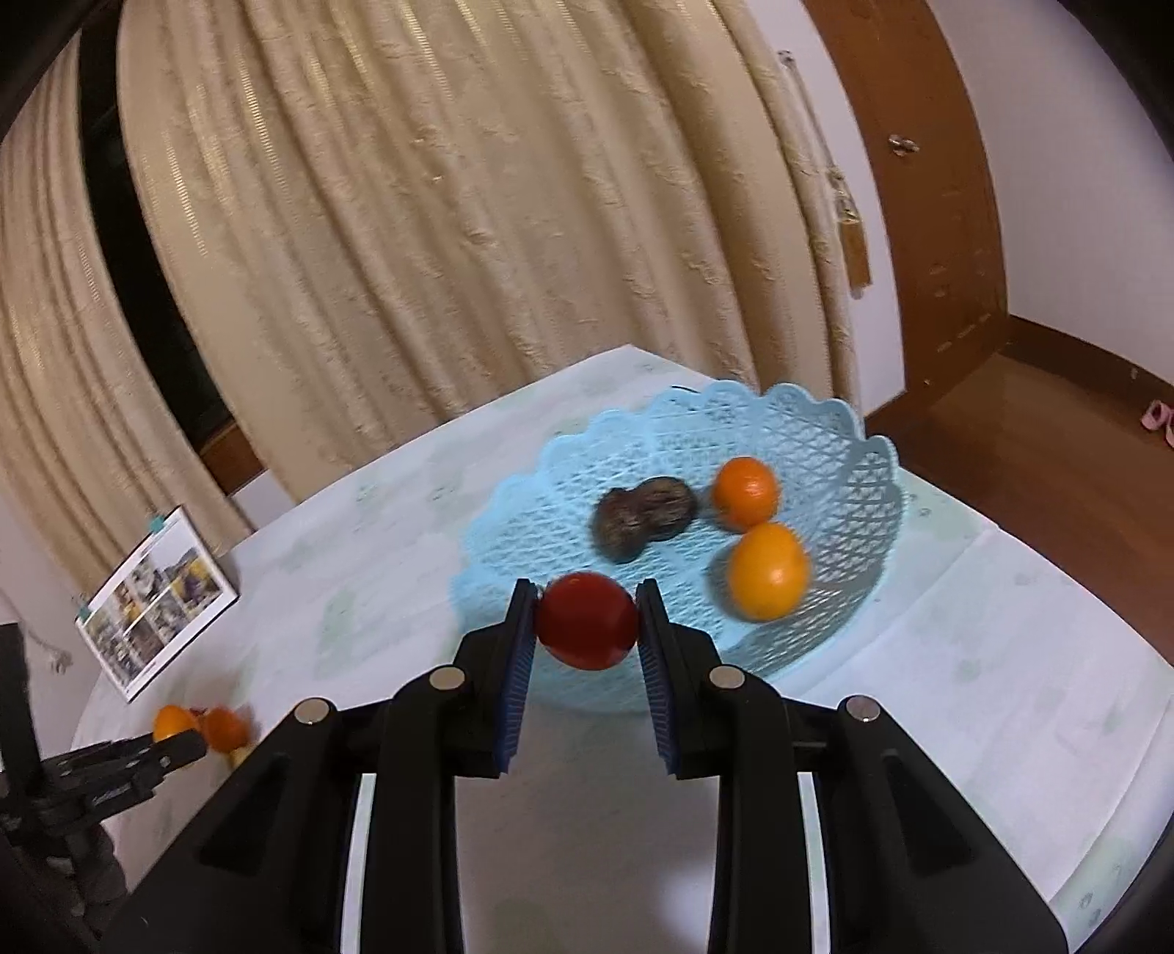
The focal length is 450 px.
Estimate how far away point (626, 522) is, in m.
0.24
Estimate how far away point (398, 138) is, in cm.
53.4
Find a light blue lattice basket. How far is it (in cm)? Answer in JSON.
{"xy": [837, 475], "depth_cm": 20.2}
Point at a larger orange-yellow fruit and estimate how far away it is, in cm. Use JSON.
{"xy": [768, 574], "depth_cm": 17.1}
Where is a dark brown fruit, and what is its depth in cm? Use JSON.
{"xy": [666, 501], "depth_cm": 24.3}
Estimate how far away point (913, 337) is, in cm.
112.7
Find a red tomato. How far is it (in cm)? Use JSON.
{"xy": [585, 621], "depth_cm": 10.8}
